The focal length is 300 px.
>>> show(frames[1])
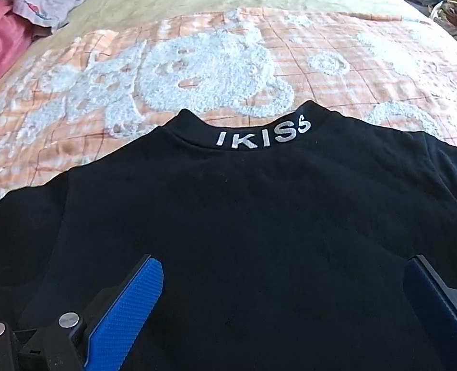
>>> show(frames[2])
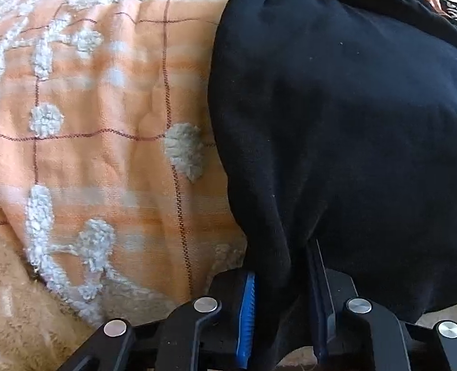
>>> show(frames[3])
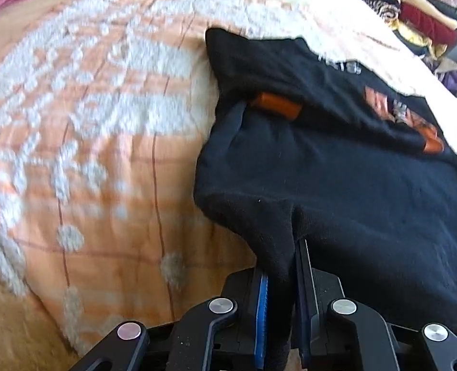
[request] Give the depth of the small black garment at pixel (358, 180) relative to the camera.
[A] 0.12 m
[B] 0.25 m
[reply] [B] 0.25 m
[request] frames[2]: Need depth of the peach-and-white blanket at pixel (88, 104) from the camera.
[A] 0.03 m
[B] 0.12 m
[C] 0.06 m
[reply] [B] 0.12 m
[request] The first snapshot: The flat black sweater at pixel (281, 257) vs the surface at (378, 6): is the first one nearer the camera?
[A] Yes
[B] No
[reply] [A] Yes
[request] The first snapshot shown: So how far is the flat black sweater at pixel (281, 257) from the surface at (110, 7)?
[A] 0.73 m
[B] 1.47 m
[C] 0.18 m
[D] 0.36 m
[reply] [A] 0.73 m
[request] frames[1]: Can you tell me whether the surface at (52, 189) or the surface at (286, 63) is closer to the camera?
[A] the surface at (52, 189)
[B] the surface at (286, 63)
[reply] [A] the surface at (52, 189)
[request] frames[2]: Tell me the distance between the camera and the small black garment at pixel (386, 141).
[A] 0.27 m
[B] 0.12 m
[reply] [B] 0.12 m
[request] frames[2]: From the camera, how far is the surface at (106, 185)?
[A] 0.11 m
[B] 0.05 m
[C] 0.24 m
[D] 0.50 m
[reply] [A] 0.11 m
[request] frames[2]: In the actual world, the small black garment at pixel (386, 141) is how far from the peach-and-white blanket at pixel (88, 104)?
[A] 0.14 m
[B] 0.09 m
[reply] [A] 0.14 m
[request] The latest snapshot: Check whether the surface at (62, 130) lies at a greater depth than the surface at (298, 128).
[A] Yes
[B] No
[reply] [B] No
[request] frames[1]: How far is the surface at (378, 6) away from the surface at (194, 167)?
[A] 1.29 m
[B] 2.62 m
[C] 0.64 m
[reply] [C] 0.64 m
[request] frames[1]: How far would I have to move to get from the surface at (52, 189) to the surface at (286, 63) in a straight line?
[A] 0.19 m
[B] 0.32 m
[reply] [B] 0.32 m
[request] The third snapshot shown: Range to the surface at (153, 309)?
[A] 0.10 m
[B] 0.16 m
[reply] [B] 0.16 m
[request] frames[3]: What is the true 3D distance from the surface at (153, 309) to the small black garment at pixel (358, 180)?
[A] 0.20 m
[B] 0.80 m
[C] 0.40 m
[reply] [A] 0.20 m
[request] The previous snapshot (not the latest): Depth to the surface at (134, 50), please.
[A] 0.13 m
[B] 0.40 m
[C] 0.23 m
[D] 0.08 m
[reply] [A] 0.13 m
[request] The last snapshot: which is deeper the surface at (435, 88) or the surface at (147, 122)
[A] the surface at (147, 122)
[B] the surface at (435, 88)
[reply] [B] the surface at (435, 88)
